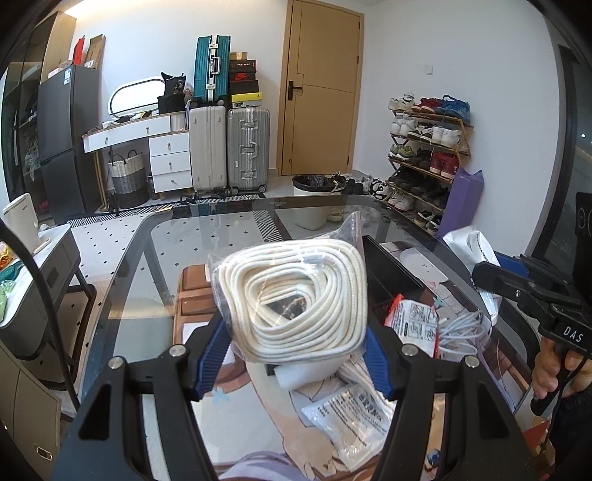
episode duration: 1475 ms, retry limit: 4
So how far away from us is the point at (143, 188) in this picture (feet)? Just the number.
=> 5.4
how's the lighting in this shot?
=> Bright and fairly even indoors
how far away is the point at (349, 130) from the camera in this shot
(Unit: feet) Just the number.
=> 7.9
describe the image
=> A wide-angle view of a room with a glass-topped table, a bagged coil of white cord between gripper fingers, and suitcases, a door and a shoe rack in the background.
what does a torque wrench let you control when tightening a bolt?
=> The amount of torque applied
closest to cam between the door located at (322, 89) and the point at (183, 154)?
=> point at (183, 154)
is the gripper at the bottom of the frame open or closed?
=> It's partly open, with its fingers on either side of a bagged bundle of white cord.
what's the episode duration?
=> The episode duration is 1475 ms.
